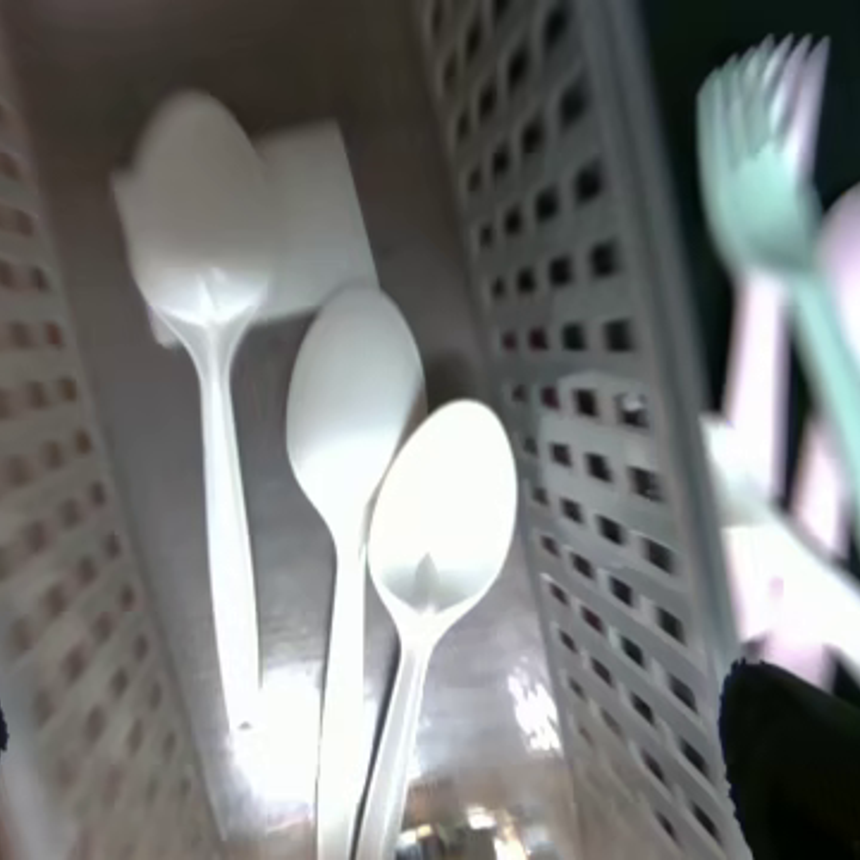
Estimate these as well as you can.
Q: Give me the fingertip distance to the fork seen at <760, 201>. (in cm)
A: 17.7 centimetres
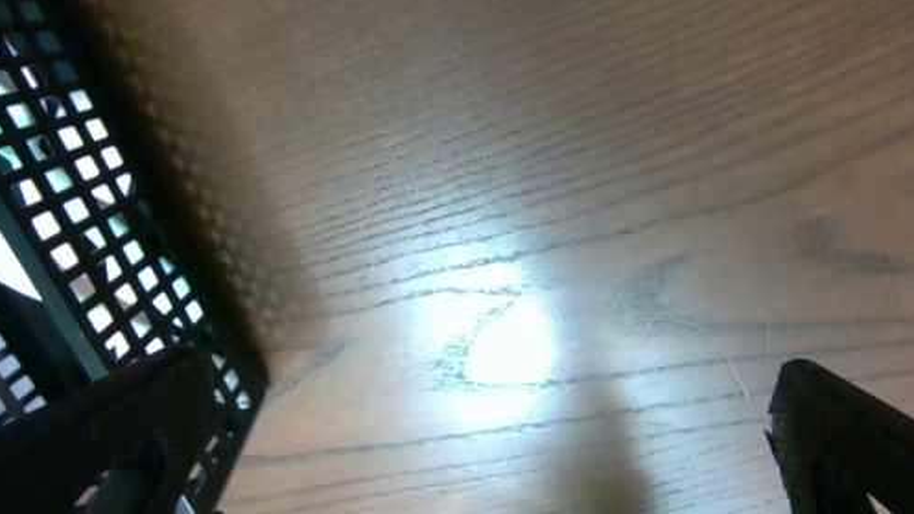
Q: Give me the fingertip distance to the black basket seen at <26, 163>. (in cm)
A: 18.9 centimetres
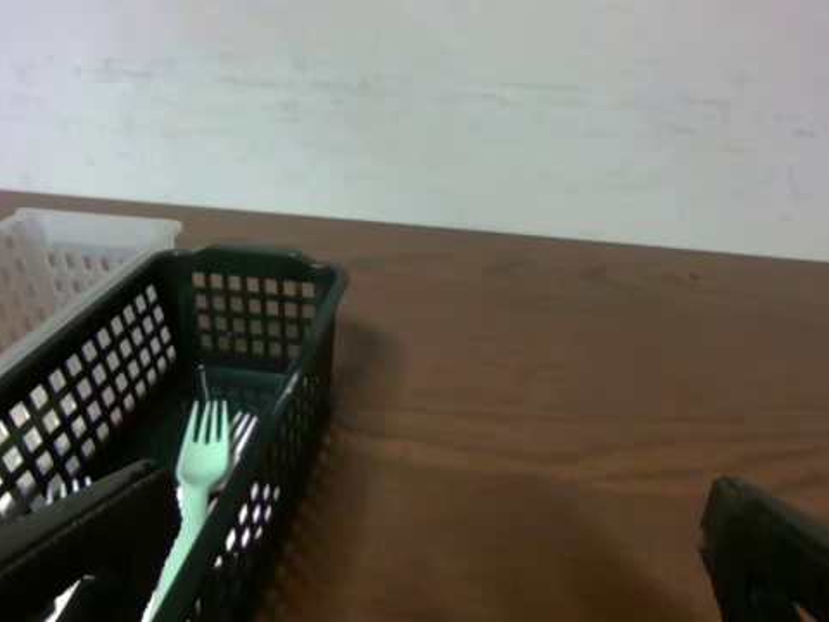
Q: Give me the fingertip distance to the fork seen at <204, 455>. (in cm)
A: 24.9 centimetres
